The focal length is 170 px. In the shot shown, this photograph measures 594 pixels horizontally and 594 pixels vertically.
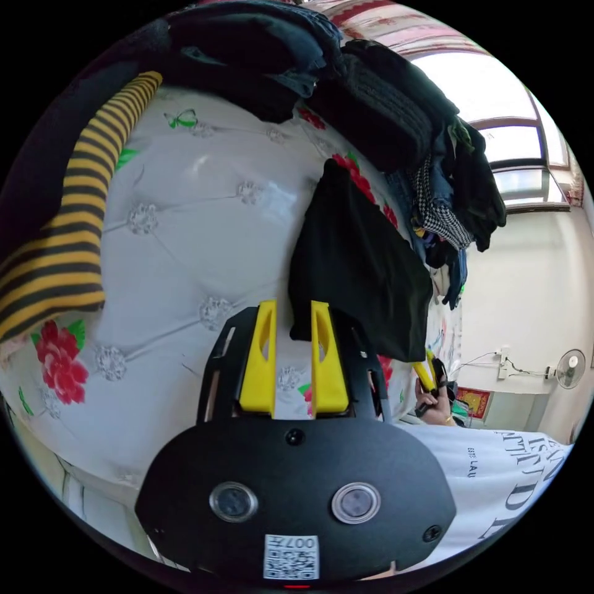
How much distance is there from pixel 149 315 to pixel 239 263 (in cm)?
11.9

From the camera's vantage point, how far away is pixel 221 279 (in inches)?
7.39

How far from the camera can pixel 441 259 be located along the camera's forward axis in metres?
0.586

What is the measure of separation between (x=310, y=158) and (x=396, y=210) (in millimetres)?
393

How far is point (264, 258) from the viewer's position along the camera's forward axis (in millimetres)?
220

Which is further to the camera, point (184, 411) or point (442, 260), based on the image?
point (442, 260)

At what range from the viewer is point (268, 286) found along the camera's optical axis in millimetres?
223

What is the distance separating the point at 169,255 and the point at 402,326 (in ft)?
1.668

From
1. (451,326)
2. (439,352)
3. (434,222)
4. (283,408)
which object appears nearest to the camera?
(283,408)

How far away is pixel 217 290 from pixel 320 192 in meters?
0.238

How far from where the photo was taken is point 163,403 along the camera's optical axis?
0.137 m

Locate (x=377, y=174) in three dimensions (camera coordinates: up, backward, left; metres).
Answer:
(0.422, -0.450, -0.262)

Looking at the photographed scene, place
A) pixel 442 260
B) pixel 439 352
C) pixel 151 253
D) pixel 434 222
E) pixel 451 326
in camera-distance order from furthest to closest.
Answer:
pixel 451 326 > pixel 439 352 > pixel 442 260 > pixel 434 222 > pixel 151 253

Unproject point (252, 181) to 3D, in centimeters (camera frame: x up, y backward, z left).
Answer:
(17.0, -20.8, 6.6)

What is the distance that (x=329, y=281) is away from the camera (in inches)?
10.41

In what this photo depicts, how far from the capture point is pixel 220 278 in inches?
7.36

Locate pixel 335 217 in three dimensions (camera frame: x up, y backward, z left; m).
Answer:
(0.146, -0.279, -0.063)

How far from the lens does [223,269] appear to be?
0.189 meters

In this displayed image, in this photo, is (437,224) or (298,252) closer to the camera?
(298,252)

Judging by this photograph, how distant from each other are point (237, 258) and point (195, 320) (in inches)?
3.43

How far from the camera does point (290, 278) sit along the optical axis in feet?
0.784

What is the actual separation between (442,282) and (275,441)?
42.32 inches

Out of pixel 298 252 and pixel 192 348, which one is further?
pixel 298 252
